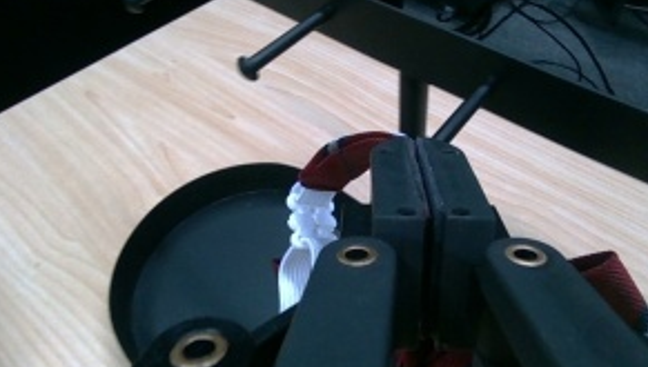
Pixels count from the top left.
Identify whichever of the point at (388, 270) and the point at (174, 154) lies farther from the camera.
the point at (174, 154)

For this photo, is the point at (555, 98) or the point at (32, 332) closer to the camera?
the point at (555, 98)

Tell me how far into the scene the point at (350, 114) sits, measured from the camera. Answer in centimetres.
approx. 41.5 centimeters

